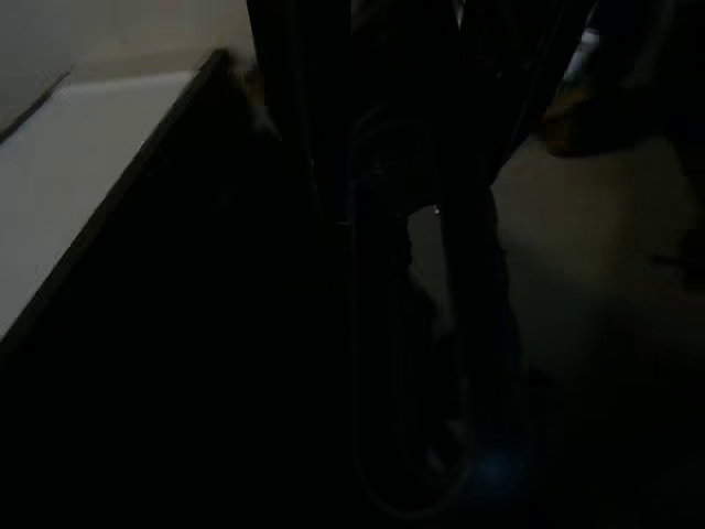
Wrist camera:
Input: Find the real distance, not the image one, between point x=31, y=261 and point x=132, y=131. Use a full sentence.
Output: In the real scene, point x=31, y=261 and point x=132, y=131 are separated by 251 millimeters, point to point.
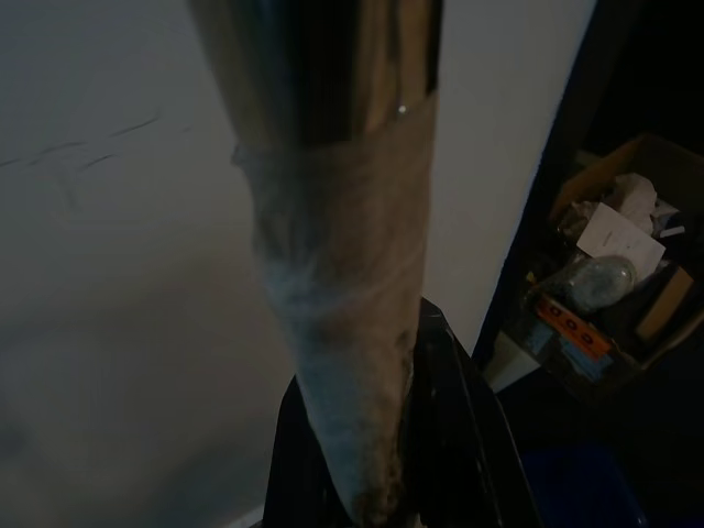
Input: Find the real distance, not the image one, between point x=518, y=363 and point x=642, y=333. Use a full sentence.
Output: In the real scene, point x=518, y=363 and point x=642, y=333 are separated by 202 millimeters, point to point.
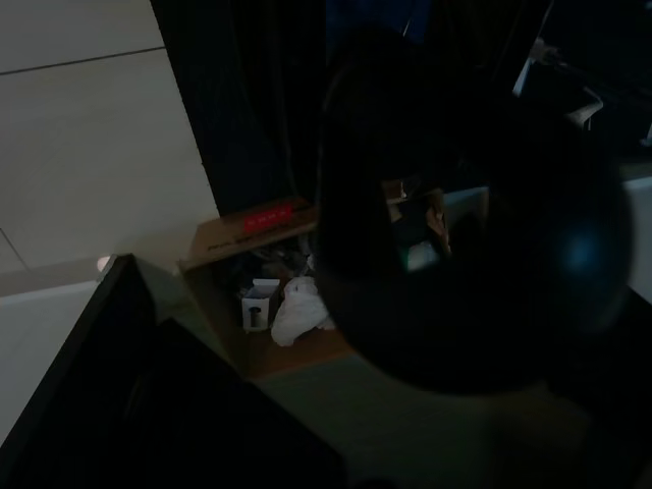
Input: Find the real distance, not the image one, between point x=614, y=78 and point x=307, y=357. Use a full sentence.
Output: In the real scene, point x=614, y=78 and point x=307, y=357 are separated by 724 millimeters, point to point.
